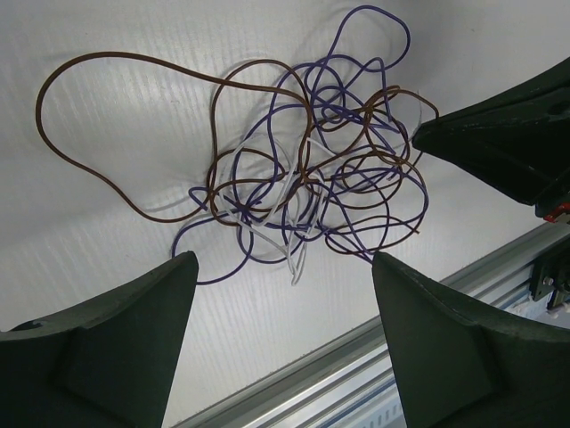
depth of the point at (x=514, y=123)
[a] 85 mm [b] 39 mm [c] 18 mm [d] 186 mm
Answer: [d] 186 mm
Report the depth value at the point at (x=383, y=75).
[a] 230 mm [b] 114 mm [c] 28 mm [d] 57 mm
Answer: [a] 230 mm
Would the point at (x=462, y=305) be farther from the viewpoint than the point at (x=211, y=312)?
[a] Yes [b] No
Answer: [b] No
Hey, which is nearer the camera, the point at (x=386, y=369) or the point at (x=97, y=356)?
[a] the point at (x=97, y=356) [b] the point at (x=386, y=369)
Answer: [a] the point at (x=97, y=356)
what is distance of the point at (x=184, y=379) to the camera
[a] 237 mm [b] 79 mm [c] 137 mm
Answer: [a] 237 mm
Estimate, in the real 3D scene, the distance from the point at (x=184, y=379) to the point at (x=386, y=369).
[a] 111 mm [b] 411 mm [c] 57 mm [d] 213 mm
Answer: [d] 213 mm
